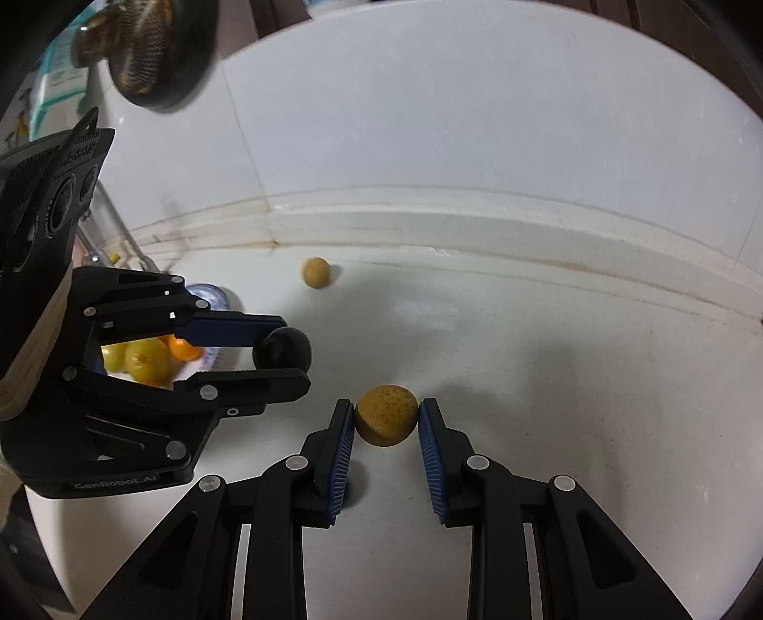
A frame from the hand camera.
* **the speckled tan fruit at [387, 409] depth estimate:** 11.0 centimetres
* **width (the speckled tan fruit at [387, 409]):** 2.5 centimetres
